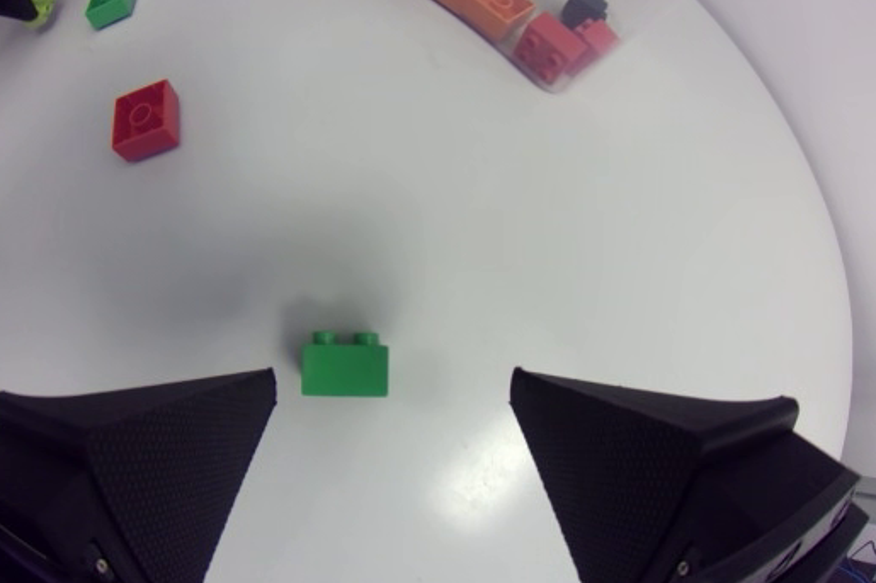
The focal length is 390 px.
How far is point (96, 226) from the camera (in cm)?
15.7
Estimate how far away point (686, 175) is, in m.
0.210
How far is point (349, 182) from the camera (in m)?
0.177
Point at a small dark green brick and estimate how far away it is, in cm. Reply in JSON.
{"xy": [342, 362], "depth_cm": 13.6}
